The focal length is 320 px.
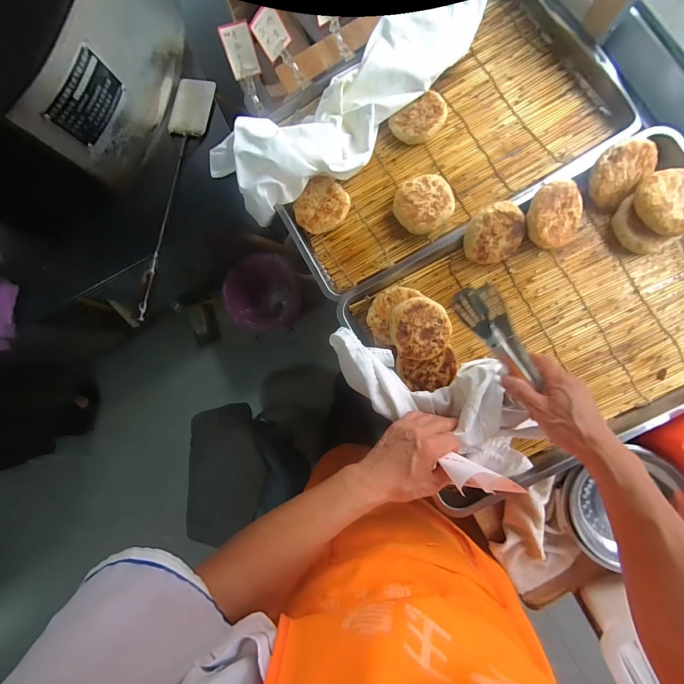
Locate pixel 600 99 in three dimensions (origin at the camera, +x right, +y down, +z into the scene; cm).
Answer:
(41.7, -39.0, 51.4)

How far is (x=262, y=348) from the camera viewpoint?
1241mm

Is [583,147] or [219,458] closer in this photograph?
[583,147]

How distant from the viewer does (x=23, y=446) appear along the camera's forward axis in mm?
1152

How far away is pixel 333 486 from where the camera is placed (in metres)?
0.372

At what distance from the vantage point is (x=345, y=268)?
56.0 centimetres

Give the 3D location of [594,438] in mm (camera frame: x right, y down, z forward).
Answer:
(275, 105, 348)

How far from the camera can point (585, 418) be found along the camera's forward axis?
365 mm

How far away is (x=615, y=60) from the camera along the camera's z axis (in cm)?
49.3

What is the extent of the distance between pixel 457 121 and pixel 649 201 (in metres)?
0.310

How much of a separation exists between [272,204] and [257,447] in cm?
60.5

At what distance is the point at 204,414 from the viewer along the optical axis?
3.023 feet

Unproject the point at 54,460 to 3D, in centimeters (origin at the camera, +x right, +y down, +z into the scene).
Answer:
(-117.5, 48.7, 129.2)

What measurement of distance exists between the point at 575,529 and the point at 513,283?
1.248ft

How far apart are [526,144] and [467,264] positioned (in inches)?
8.61

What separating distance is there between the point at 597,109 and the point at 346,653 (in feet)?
2.536

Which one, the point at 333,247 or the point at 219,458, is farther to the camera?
the point at 219,458

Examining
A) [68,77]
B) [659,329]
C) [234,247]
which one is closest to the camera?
[68,77]

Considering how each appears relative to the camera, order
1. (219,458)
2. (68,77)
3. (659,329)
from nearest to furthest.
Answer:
1. (68,77)
2. (659,329)
3. (219,458)

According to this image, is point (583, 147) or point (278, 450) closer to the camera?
point (583, 147)

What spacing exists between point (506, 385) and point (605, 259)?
29.3cm

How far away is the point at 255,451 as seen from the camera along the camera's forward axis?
0.837 meters

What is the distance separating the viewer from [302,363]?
1263 mm
